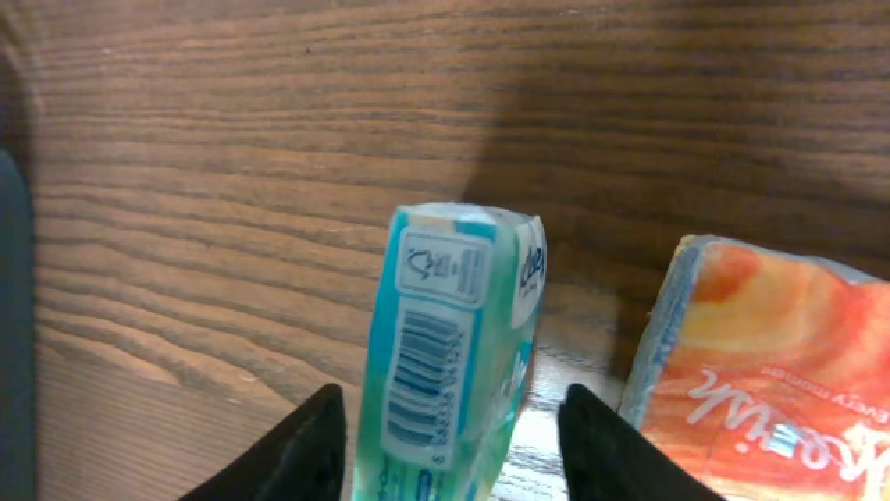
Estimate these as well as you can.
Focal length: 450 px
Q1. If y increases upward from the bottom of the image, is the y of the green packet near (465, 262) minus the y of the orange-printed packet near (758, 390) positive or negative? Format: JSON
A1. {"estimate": "positive"}

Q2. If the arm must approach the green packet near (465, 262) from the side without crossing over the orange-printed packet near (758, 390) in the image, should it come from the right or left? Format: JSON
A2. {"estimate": "left"}

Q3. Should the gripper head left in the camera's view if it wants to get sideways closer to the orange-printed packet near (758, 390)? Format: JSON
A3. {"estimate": "no"}

